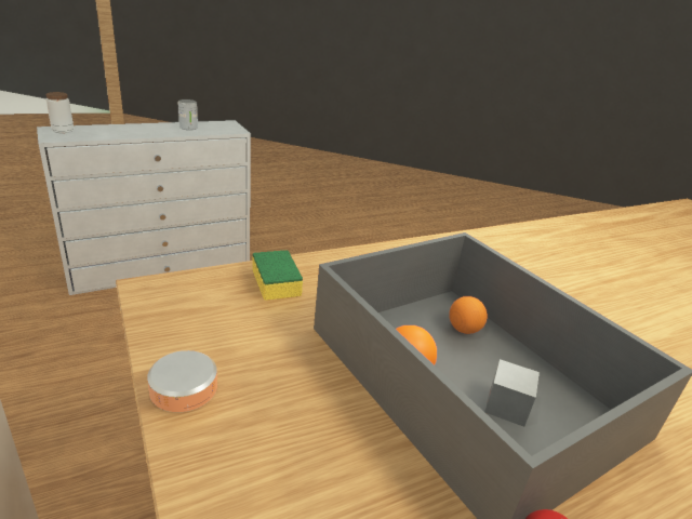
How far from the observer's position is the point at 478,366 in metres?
0.759

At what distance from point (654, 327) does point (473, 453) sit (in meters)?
0.577

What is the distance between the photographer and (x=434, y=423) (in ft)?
1.887

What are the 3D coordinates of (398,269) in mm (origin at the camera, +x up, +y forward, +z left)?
(-17, 831, -87)

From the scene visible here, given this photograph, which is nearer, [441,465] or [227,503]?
[227,503]

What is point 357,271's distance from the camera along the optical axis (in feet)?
2.563

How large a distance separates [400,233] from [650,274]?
187.7cm

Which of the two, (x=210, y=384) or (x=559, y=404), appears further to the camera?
(x=559, y=404)

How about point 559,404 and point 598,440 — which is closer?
point 598,440

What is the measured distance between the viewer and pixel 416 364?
0.583 meters

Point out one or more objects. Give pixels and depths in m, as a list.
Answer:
- cube (513, 393): 0.645 m
- sponge (277, 275): 0.861 m
- can (182, 381): 0.627 m

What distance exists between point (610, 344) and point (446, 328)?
0.245 meters

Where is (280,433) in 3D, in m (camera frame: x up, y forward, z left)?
(-0.213, 0.616, 0.080)

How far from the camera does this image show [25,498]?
966 mm

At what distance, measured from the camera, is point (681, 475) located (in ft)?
2.037

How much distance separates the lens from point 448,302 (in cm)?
90.6

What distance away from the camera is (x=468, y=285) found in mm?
900

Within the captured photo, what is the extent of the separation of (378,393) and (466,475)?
16.1 centimetres
